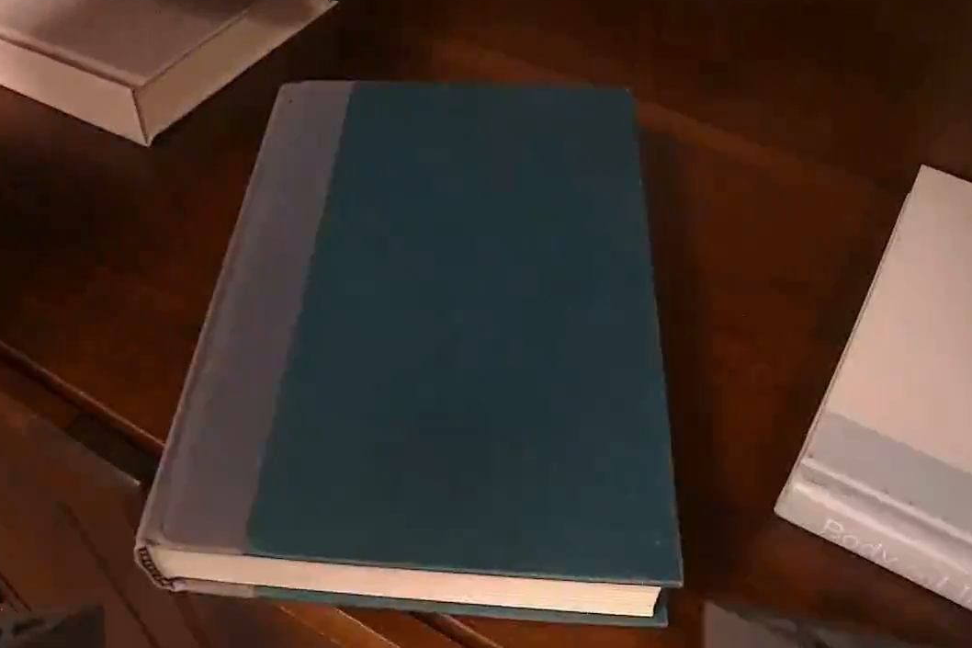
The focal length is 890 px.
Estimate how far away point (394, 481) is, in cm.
27.1
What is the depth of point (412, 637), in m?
0.283
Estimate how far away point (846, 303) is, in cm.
35.2
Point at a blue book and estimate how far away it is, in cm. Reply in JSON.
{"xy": [423, 417], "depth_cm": 28.6}
